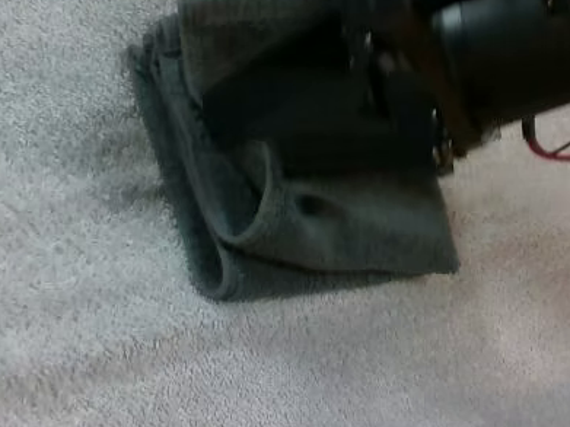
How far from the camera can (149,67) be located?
0.39m

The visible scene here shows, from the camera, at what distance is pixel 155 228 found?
14.13 inches

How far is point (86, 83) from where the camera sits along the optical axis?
1.193 ft

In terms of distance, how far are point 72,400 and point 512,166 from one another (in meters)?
0.31

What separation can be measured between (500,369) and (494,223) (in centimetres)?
8.3

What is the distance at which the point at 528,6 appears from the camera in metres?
0.28

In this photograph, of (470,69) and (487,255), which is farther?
(487,255)

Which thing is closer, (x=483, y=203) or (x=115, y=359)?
(x=115, y=359)

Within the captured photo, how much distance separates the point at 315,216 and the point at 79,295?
109 millimetres

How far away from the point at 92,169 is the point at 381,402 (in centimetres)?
16.2

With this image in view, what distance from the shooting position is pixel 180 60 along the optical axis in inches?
15.14

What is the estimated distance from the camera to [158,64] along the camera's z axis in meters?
0.39

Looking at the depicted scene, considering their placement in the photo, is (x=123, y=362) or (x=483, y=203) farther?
(x=483, y=203)

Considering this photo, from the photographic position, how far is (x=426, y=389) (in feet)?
1.36

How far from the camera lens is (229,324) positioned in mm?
363

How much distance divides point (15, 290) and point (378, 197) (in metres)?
0.17

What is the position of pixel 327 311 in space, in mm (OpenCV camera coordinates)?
(19, 44, 395)

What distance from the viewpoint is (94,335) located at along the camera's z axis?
1.075ft

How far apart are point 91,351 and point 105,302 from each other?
20 mm

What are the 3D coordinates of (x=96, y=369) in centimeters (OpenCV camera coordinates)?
(-6.8, 5.6, 32.4)

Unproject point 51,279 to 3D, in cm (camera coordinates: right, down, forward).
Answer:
(-8.4, 2.4, 32.6)
